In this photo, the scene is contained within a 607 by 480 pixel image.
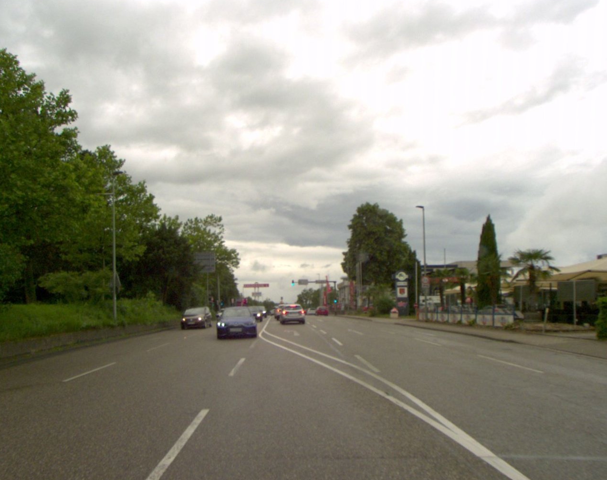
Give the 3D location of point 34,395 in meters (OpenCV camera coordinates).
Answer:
(-5.41, 3.07, 7.93)

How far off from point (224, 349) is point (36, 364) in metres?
6.14

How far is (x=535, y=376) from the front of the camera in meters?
9.92

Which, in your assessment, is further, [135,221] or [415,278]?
[415,278]

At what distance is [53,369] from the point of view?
37.9 feet

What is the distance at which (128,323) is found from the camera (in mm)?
22721

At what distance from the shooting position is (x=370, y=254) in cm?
7047

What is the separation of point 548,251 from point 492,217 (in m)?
6.57

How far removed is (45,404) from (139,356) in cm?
697

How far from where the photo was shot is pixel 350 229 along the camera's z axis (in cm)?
7512

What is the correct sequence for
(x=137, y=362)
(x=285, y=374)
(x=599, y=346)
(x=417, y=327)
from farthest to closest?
(x=417, y=327) → (x=599, y=346) → (x=137, y=362) → (x=285, y=374)

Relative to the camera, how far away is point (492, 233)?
28.2 meters

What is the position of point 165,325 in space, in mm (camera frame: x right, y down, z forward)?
(-10182, 6271, 30687)

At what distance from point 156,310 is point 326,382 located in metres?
23.9

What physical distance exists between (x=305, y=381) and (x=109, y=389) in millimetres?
4136

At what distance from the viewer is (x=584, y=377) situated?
10052 mm

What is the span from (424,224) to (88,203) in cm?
2405

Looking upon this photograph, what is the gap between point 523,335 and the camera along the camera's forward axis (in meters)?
20.0

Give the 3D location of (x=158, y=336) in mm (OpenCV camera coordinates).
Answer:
(-8342, 5448, 23702)

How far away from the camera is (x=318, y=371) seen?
10.2 metres

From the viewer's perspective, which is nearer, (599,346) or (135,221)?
(599,346)

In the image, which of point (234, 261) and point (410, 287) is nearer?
point (410, 287)

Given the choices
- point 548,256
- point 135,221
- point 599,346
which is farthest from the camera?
point 135,221
